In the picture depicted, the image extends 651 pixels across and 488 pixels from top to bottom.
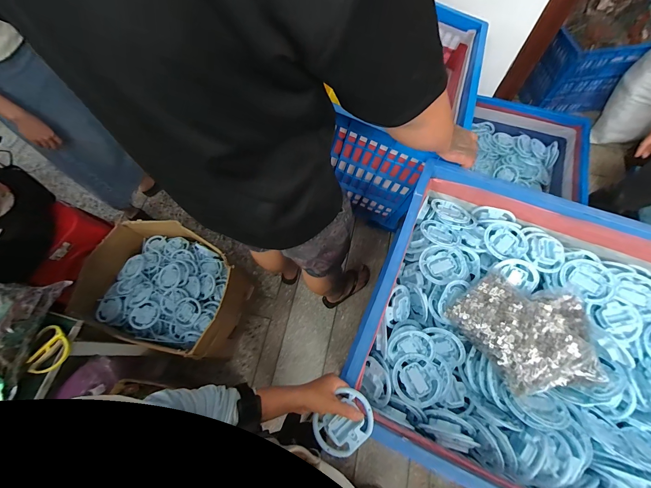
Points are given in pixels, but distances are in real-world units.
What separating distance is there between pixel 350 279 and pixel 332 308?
17.0 centimetres

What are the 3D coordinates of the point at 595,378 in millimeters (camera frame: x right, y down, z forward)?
(543, 272, 573)

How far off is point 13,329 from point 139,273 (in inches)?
20.80

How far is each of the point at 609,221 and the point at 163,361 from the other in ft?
4.78

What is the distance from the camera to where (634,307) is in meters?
0.62

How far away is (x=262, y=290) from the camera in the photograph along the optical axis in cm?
140.9

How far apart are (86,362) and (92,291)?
25.0 cm

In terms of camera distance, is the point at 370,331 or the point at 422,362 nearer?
the point at 370,331

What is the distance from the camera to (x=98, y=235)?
3.537 ft

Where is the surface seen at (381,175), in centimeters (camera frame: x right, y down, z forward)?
(16.8, -20.3, 85.0)

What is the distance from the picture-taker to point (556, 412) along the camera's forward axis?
0.57m

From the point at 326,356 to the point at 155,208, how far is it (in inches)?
50.59

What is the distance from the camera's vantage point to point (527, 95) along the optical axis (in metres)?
1.76

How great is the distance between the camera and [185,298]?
102.6 cm

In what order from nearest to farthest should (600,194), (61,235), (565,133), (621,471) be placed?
(621,471) < (61,235) < (600,194) < (565,133)

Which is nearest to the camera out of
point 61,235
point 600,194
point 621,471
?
point 621,471

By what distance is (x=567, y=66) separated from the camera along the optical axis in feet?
4.80

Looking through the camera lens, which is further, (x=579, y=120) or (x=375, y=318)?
(x=579, y=120)

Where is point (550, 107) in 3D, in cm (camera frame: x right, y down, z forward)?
(129.7, -78.8, 164.3)

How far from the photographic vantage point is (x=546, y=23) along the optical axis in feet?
3.38

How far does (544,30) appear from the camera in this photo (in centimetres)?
105.0

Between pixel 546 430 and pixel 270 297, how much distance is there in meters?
1.10
